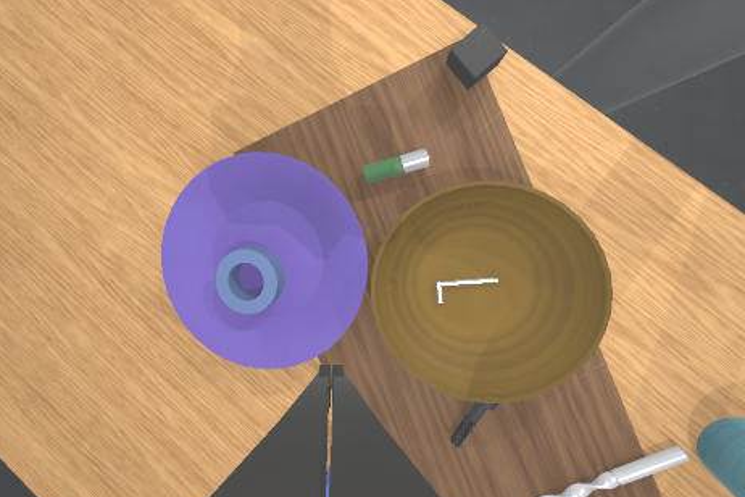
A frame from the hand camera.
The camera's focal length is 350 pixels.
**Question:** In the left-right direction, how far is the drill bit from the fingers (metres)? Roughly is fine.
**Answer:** Right: 0.21 m

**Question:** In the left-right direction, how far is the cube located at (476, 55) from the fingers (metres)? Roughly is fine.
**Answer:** Right: 0.10 m

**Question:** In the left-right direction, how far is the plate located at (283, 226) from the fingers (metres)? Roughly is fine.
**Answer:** Left: 0.04 m

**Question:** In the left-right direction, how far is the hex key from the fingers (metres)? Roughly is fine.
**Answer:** Right: 0.10 m

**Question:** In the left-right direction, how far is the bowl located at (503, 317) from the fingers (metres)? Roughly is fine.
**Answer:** Right: 0.13 m

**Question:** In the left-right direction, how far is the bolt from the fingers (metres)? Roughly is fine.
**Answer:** Right: 0.11 m

